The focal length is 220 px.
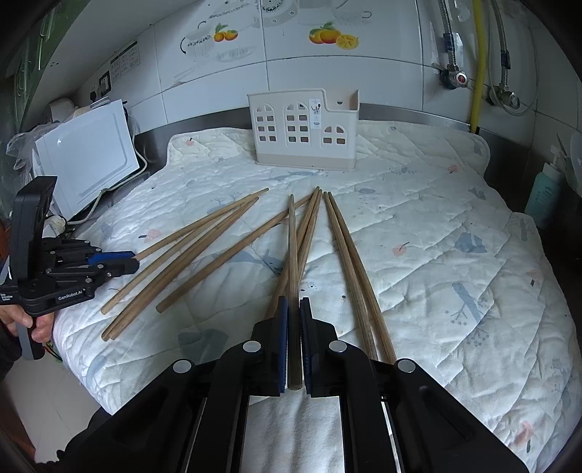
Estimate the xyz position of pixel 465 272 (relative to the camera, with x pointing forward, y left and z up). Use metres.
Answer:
(0.162, -0.163, -0.023)

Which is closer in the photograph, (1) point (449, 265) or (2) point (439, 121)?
(1) point (449, 265)

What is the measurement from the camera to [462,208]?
0.25m

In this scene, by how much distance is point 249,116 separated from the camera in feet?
1.43

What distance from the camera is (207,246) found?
0.742ft

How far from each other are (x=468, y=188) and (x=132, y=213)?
60.1cm

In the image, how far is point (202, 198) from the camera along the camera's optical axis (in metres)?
0.32

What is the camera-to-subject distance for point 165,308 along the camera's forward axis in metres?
0.16

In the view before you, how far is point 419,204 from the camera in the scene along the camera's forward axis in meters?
0.26

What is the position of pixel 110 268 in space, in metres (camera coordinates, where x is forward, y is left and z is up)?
(0.177, 0.188, -0.022)

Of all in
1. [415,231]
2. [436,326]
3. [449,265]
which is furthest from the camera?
[415,231]

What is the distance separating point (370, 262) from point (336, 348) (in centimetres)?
12.8

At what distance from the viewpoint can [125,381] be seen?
0.11 metres

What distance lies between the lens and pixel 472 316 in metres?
0.13

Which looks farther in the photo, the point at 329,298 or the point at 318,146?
the point at 318,146

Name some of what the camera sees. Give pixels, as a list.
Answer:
- cord [98,199]

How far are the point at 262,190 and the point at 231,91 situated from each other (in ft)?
1.06

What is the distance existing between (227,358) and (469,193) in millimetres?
413
